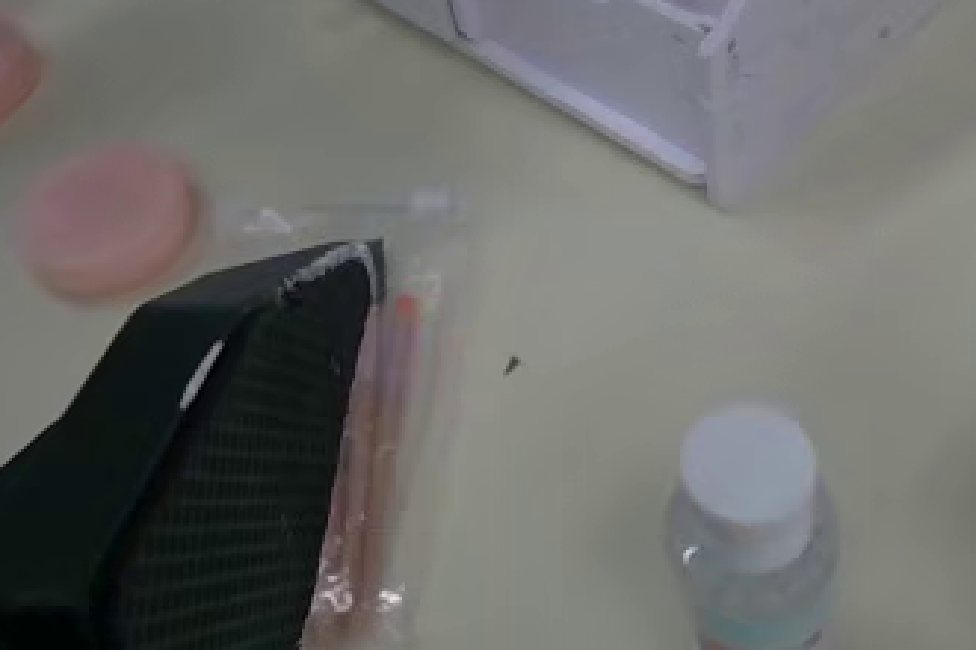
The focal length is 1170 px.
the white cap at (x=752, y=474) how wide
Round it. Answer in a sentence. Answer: Edge to edge, the white cap at (x=752, y=474) spans 2 cm.
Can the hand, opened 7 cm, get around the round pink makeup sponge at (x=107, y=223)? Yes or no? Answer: yes
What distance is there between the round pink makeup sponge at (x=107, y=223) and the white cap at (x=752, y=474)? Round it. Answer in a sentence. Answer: The actual distance between the round pink makeup sponge at (x=107, y=223) and the white cap at (x=752, y=474) is close to 27 cm.
